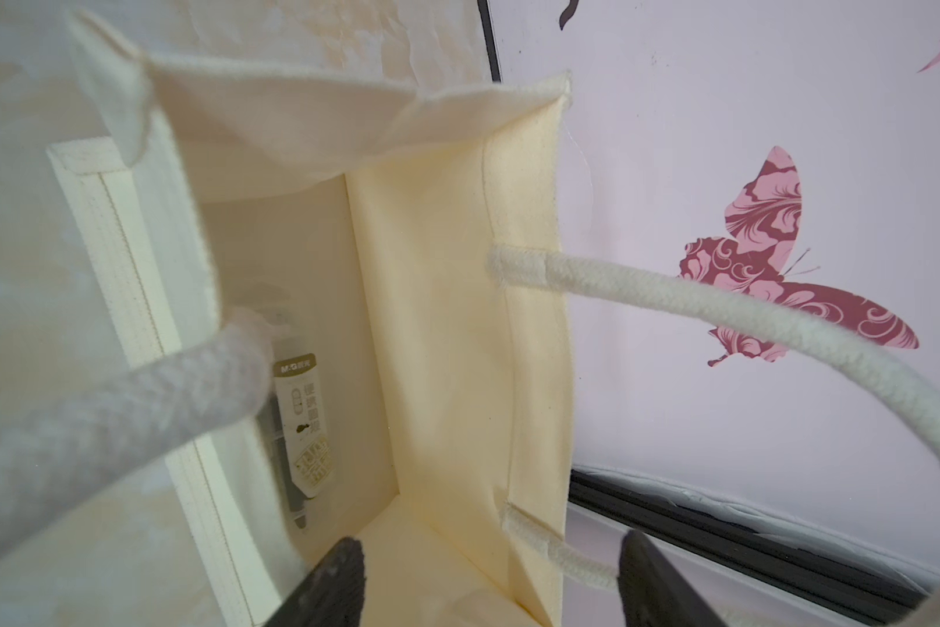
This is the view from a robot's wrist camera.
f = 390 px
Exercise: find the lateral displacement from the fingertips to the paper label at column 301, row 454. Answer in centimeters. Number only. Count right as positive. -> -10.7
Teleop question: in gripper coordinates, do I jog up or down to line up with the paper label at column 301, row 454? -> down
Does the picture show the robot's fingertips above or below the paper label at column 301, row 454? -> Below
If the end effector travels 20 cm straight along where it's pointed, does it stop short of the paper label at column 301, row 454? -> No
